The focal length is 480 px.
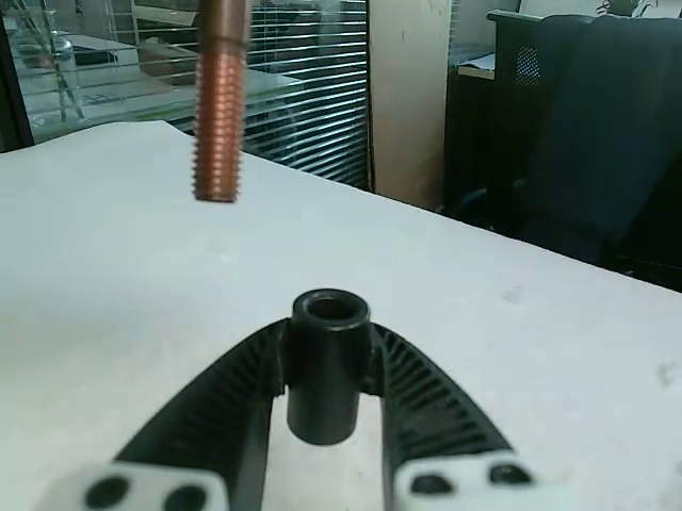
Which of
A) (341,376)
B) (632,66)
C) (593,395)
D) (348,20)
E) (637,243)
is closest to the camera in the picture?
(341,376)

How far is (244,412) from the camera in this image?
95 millimetres

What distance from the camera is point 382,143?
1115 mm

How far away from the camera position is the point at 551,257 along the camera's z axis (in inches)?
16.76

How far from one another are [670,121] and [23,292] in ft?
1.611

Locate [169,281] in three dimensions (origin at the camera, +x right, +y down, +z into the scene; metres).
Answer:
(-0.125, 0.025, 0.369)

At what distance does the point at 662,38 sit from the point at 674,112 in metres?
0.055

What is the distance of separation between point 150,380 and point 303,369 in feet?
0.646

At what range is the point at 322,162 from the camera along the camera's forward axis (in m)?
1.223

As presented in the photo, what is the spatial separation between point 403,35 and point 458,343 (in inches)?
35.49

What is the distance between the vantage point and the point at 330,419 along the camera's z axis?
0.126 metres

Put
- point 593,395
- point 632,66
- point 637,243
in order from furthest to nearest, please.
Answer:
point 637,243, point 632,66, point 593,395

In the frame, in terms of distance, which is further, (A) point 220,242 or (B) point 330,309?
(A) point 220,242

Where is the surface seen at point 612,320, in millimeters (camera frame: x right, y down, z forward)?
(201, 52, 353)

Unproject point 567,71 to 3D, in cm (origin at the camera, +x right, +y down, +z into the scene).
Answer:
(19.1, -14.6, 40.1)

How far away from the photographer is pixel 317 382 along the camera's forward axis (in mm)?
120

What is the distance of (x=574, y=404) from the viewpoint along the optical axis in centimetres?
28.4

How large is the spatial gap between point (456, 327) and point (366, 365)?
229 millimetres

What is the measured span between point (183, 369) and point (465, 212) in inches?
16.68

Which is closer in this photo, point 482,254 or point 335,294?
point 335,294

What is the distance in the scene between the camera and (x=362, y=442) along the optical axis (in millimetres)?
254

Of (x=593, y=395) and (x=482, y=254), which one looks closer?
(x=593, y=395)

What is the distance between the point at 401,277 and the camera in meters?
0.388
